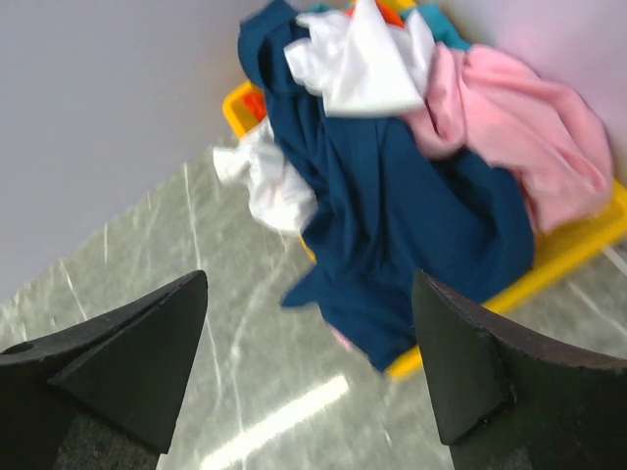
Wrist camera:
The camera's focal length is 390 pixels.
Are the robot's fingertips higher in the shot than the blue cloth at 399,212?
no
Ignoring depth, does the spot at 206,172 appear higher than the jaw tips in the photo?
yes
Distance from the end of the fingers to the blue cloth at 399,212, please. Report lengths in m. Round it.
0.19 metres
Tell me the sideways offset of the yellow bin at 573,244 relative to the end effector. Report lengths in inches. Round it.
9 inches to the right
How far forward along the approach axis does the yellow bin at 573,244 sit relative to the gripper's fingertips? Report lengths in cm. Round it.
12 centimetres
